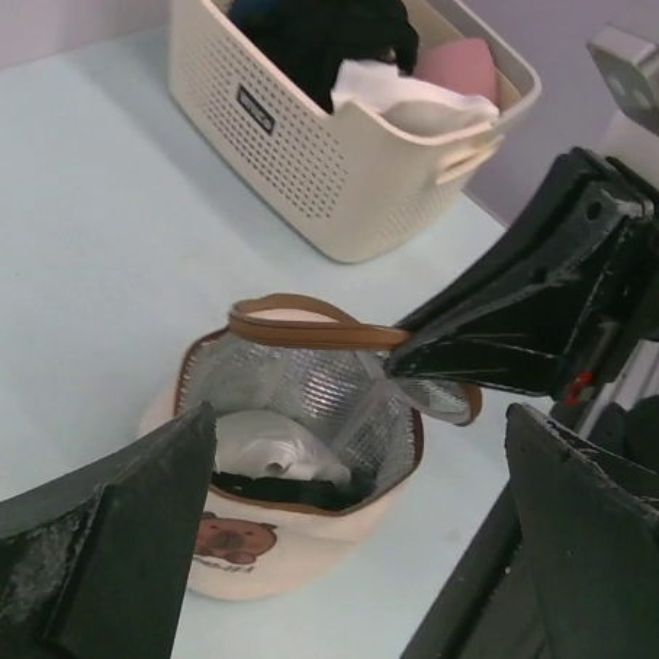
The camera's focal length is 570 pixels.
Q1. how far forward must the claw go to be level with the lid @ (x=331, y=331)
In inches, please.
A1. 3.5 inches.

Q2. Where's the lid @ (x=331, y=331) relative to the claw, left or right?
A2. Left.

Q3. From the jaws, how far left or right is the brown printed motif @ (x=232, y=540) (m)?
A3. Left by 0.081 metres.

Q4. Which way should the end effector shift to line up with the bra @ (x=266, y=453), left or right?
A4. Left.

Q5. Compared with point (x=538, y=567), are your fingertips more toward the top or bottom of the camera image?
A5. Top.

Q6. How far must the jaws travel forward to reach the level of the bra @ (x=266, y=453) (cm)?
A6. 9.4 centimetres.

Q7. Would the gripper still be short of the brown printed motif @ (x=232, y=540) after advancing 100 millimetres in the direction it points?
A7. No.

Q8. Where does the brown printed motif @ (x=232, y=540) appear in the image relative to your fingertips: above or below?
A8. Below.

